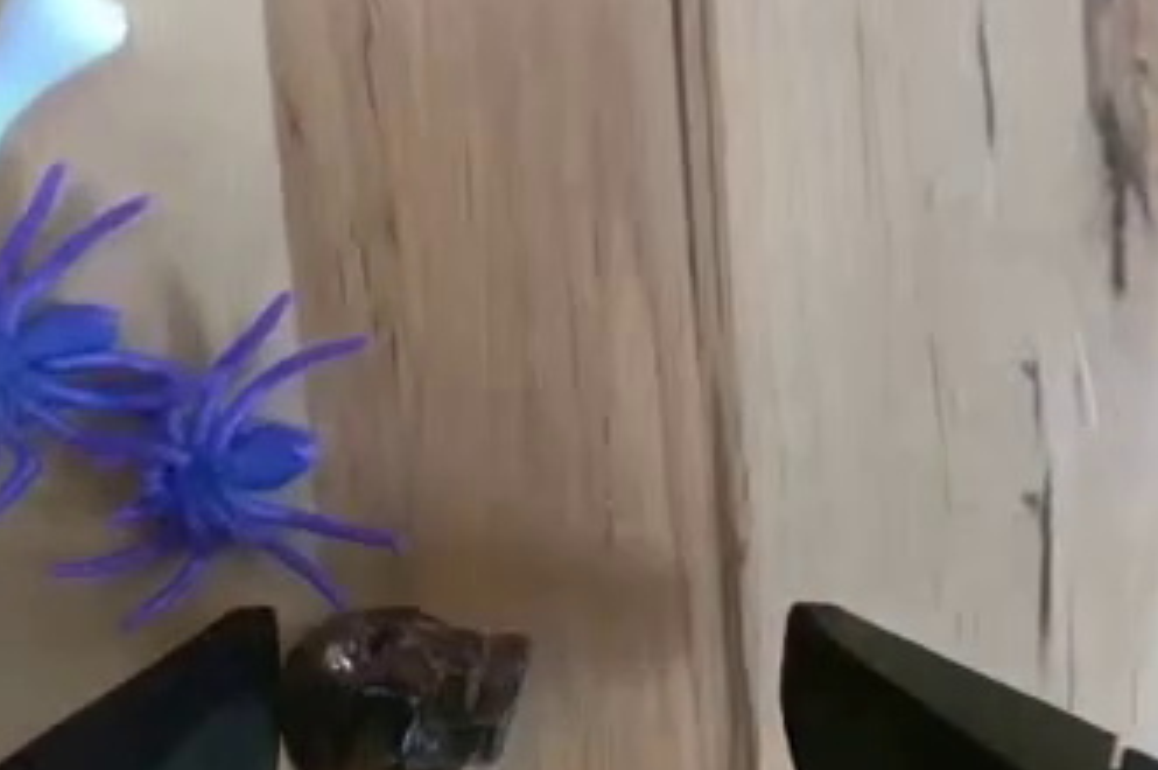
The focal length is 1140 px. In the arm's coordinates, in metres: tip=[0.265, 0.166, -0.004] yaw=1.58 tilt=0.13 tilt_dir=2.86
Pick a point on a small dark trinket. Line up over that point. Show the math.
Small dark trinket: pixel (400, 684)
Where the gripper would land: (544, 632)
Offset right in the image ≈ -0.014 m
Offset up in the image ≈ -0.002 m
Image right, in the arm's axes = (cos(yaw), sin(yaw)) = (cos(1.58), sin(1.58)) = (-0.009, 1.000)
Image up, in the arm's axes = (-sin(yaw), cos(yaw)) = (-1.000, -0.009)
Move = offset right × image right + offset up × image up = -0.014 × (-0.009, 1.000) + (-0.002) × (-1.000, -0.009) = (0.002, -0.014) m
New position = tip + move = (0.265, 0.166) + (0.002, -0.014) = (0.267, 0.152) m
Distance to move = √(0.002² + (-0.014)²) = 0.014 m
Lined up before the move (within 0.02 m)? 0.014 < 0.02, so yes
